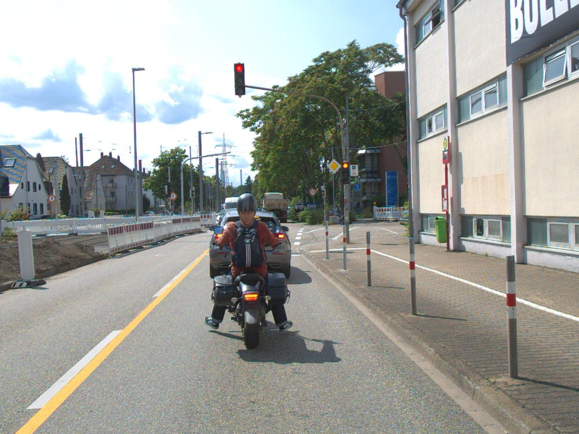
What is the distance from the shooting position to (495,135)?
50.7 feet

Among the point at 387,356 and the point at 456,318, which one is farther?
the point at 456,318

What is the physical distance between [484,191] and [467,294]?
703cm

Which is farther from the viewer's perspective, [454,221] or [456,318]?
[454,221]

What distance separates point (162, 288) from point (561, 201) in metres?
7.91

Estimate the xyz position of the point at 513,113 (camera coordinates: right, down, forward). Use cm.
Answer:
(500, -221, 1398)

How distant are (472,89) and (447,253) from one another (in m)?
4.31

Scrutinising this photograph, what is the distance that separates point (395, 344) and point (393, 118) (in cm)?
4740

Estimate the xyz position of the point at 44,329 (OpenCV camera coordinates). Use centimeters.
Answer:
(-321, 140, 806)

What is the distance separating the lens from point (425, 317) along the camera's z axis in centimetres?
801

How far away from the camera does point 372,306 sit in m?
9.44

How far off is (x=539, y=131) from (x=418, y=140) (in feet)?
30.8

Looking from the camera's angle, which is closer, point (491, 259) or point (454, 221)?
point (491, 259)

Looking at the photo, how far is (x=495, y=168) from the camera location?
1553 cm

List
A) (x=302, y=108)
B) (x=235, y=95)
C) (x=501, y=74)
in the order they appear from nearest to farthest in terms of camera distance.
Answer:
1. (x=501, y=74)
2. (x=235, y=95)
3. (x=302, y=108)

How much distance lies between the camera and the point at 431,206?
2104cm

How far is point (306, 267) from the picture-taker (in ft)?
53.6

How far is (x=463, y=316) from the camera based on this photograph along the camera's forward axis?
7.88 metres

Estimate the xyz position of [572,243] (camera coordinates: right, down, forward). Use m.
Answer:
(5.41, 0.49, 12.06)

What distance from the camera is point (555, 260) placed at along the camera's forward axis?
1267cm

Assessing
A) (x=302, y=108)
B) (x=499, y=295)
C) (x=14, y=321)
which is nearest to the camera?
(x=14, y=321)

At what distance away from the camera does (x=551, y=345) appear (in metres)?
6.15

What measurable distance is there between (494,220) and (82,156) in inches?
2011
